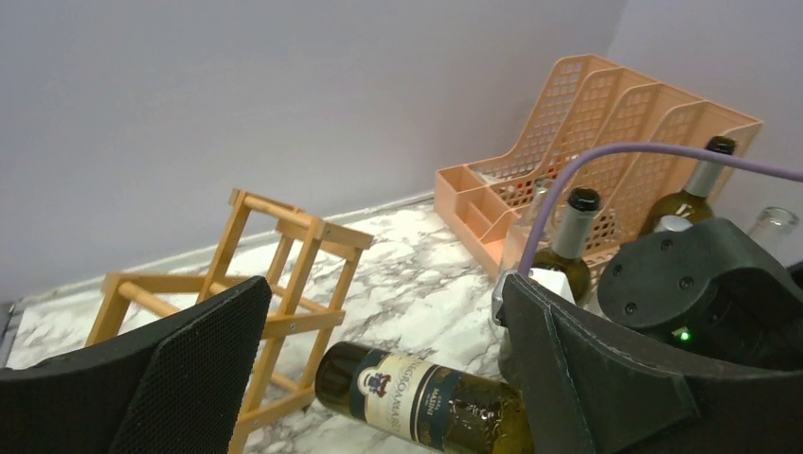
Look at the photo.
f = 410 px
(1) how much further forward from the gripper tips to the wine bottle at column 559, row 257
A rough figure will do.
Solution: About 16 cm.
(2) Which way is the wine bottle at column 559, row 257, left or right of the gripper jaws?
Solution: Right.
